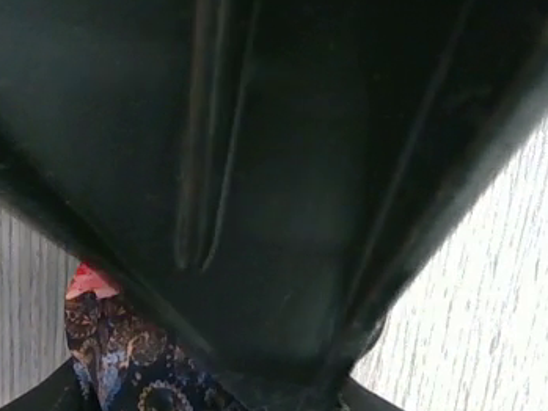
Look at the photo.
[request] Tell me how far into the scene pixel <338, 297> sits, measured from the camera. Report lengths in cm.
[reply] Its depth is about 8.0 cm.
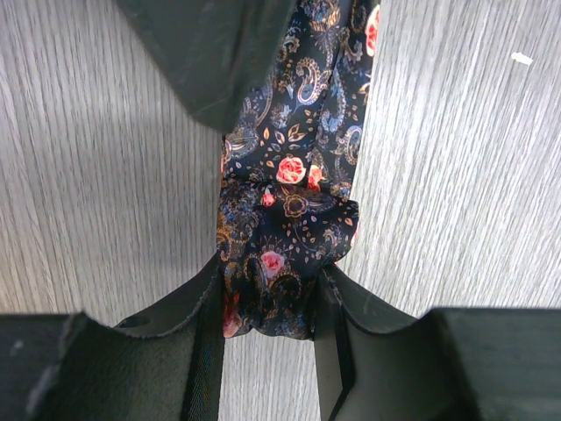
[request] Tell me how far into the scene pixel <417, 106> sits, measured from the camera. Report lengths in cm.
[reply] Its depth is about 13.4 cm.
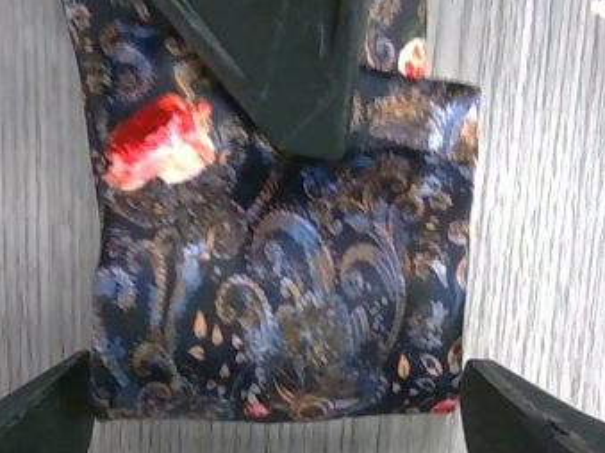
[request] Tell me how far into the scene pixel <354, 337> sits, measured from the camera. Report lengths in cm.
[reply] Its depth is about 13.0 cm.
